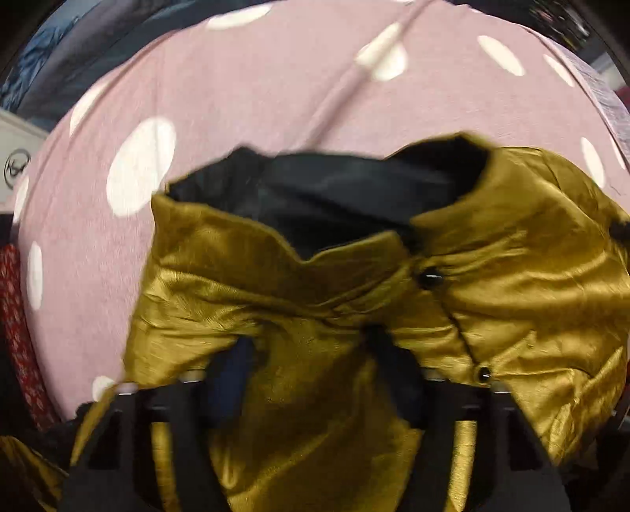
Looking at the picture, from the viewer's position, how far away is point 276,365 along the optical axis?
98mm

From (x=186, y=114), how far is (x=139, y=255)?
103mm

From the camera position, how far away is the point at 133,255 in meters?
0.126

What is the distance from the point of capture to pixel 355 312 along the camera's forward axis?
10.3 centimetres

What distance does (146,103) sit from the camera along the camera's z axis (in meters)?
0.132

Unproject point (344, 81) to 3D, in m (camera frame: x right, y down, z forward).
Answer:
(0.022, -0.125, 0.129)

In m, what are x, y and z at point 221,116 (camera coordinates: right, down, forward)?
(-0.060, -0.098, 0.129)

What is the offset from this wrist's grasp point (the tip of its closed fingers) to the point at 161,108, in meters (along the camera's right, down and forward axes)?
(-0.118, -0.157, 0.001)

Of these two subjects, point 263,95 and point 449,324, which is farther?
point 263,95

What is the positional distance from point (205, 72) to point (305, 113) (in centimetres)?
9.9

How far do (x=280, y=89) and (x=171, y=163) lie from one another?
87 mm

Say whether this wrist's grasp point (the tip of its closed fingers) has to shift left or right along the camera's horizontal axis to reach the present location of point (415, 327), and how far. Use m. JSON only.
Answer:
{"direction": "right", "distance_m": 0.048}

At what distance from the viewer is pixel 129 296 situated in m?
0.125

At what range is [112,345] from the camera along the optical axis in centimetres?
12.4

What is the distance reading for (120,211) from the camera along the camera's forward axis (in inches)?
5.06

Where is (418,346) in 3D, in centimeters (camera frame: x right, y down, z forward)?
(4.8, 3.7, 9.8)

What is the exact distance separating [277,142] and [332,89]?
5.6 centimetres

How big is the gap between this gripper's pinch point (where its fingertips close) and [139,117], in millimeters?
211

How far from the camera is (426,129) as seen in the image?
0.126 meters

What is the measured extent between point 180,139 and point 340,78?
0.116m

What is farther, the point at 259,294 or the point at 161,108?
the point at 161,108

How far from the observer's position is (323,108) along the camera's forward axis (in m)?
0.129

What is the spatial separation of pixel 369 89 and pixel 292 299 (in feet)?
0.468
